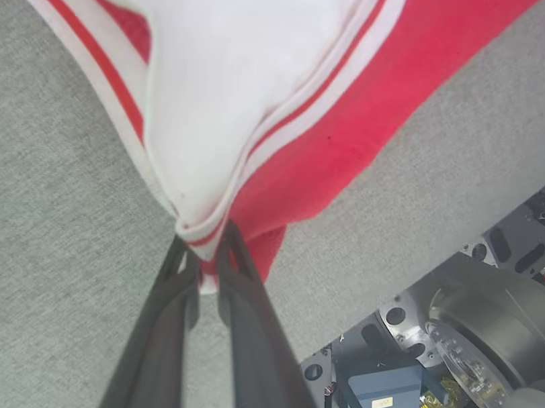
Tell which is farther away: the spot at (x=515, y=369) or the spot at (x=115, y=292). spot at (x=515, y=369)
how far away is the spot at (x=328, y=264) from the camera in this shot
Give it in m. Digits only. 0.181
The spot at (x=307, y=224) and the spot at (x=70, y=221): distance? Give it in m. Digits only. 0.109
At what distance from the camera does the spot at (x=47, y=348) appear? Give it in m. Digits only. 0.140
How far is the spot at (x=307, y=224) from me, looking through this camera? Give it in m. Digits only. 0.167
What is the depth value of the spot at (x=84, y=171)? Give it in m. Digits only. 0.124
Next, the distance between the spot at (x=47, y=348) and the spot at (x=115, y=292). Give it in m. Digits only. 0.044
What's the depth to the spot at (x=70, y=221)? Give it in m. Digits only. 0.128
